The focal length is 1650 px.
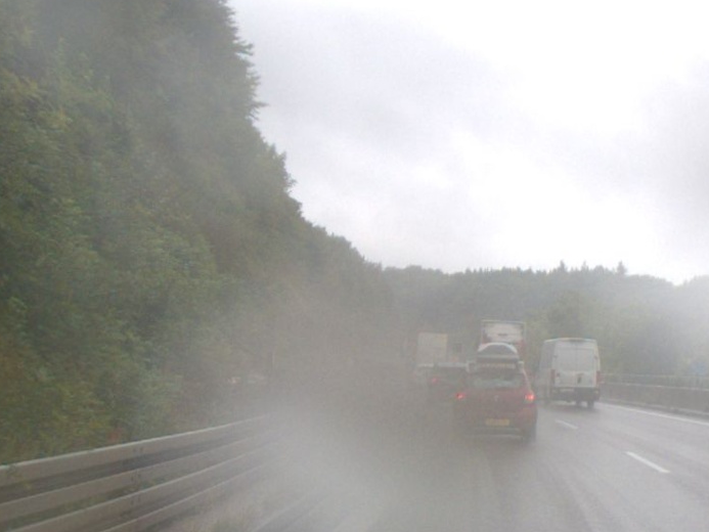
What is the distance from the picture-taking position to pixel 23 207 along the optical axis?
1919 centimetres

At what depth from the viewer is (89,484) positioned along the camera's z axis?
37.0 feet

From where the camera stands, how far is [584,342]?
2461 inches

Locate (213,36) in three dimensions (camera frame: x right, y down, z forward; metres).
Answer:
(-5.90, -9.32, 72.84)

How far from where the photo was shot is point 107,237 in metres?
22.0

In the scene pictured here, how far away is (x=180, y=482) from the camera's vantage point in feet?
50.4

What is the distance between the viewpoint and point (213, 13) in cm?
7335

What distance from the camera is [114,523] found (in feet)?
40.0

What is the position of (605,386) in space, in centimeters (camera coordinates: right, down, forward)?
(955, 434, 6244)

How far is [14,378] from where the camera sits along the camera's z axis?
54.0 ft

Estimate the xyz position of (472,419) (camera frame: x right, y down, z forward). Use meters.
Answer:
(2.31, 2.89, 32.46)

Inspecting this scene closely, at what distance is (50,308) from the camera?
1913 cm
